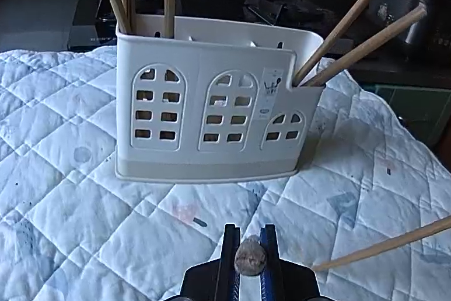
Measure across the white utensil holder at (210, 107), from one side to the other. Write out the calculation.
Actual size ≈ 15.6 cm
Edges: (218, 181), (220, 19)
Size in the image = √((220 − 218)² + (181 − 19)²) = 162 px
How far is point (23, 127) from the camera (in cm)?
35.5
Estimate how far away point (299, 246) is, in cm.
30.7
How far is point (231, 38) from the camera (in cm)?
33.4
